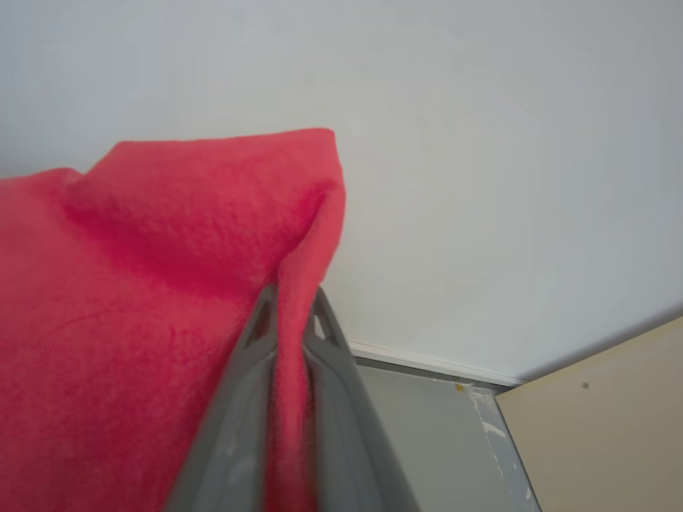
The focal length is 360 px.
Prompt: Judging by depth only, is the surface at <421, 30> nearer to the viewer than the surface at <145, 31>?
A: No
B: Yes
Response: A: No

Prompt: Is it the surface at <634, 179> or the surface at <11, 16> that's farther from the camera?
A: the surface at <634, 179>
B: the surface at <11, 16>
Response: A: the surface at <634, 179>

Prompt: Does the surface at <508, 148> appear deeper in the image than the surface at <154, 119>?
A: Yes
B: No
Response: A: Yes

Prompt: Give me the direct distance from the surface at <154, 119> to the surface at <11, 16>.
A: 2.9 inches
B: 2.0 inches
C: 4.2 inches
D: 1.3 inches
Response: C: 4.2 inches

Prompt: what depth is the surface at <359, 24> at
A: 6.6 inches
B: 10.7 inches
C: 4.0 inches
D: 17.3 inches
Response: B: 10.7 inches

